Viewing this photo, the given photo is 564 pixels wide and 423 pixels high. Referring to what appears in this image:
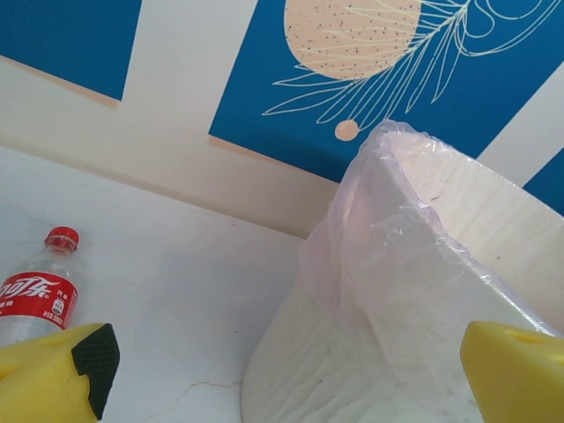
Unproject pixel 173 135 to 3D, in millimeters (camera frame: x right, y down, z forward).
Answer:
(-160, -111, 508)

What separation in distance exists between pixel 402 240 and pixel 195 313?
0.315 m

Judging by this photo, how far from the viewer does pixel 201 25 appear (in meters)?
0.423

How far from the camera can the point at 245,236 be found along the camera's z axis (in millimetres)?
571

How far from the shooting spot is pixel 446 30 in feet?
1.463

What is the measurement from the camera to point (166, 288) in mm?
431

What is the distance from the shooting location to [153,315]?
15.58 inches

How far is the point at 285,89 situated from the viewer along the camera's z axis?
1.573ft

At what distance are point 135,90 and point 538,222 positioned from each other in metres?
0.503

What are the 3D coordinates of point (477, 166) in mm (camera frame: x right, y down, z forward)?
(201, -45, 355)

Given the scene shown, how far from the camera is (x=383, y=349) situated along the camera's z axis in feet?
0.643

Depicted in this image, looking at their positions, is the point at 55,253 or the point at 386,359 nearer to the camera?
the point at 386,359

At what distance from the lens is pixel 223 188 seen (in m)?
0.569

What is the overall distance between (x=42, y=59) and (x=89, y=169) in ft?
0.517

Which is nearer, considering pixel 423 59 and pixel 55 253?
pixel 55 253

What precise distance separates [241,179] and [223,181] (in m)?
0.030
